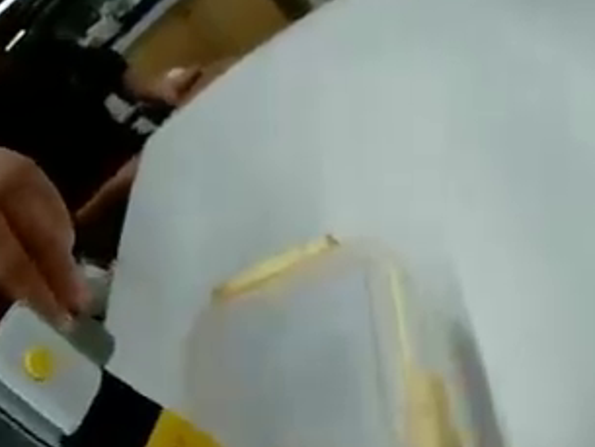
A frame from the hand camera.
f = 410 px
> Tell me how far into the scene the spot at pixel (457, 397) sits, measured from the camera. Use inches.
6.4 in from the camera.
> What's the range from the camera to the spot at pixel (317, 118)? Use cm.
Approximately 33.0 cm.
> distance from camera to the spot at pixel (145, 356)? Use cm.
The spot at pixel (145, 356) sits about 33.2 cm away.
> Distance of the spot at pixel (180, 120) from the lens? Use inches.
Looks like 21.2 in.
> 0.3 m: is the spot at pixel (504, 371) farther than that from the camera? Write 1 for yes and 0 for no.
0
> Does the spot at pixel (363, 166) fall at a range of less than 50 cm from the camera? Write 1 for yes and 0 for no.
1
